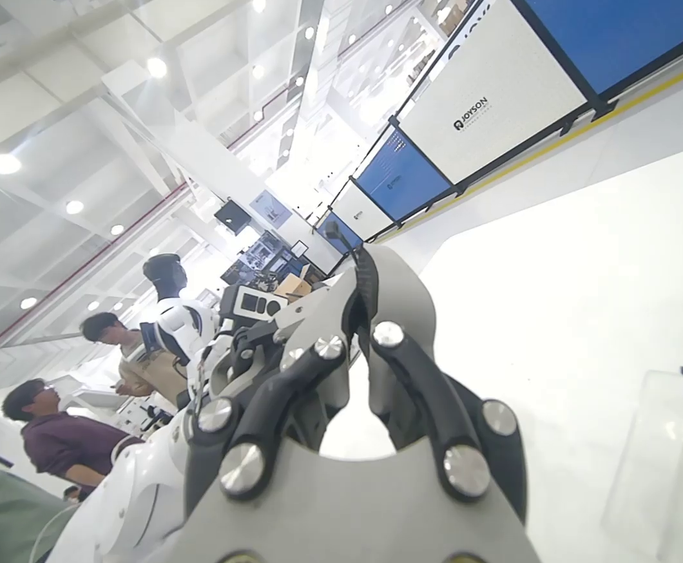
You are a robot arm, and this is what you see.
depth reading for the surface at (x=94, y=266) - 21.4 feet.
which farther the surface at (x=590, y=178) vs the surface at (x=664, y=346) - The surface at (x=590, y=178).
the surface at (x=119, y=201) z distance from camera - 20.7 feet.
